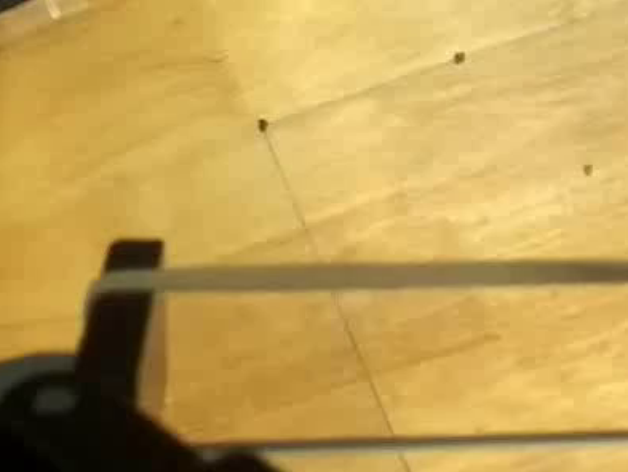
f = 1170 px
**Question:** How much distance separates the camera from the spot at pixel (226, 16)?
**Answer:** 56.4 centimetres

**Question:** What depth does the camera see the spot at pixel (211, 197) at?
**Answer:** 60.3 centimetres

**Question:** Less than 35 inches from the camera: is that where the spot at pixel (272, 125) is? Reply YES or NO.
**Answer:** YES

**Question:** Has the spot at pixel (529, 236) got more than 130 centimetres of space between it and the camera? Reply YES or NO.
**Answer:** NO

